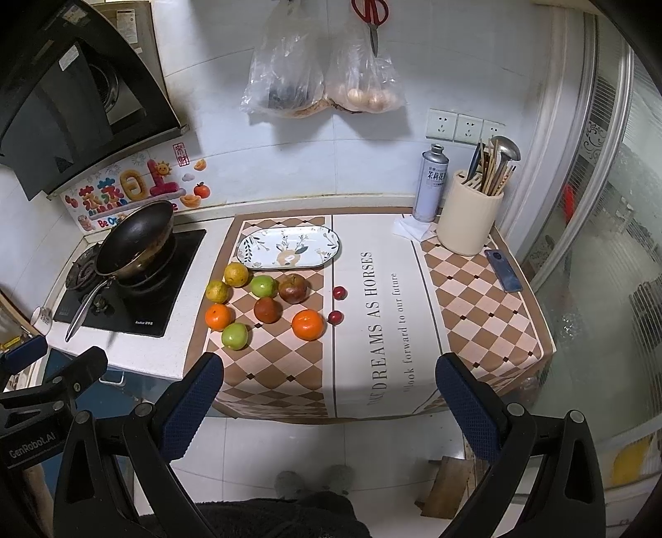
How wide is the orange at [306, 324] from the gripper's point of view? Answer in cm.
6.6
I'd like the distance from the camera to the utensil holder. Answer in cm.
55.1
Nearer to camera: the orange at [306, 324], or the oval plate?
orange
